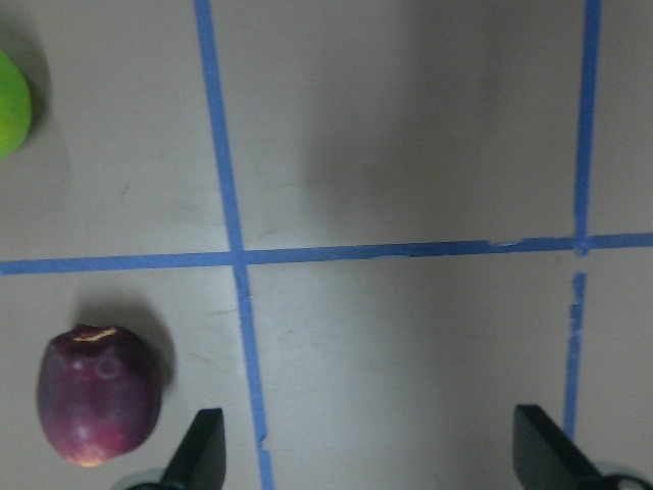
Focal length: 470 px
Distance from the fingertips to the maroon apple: 20 centimetres.
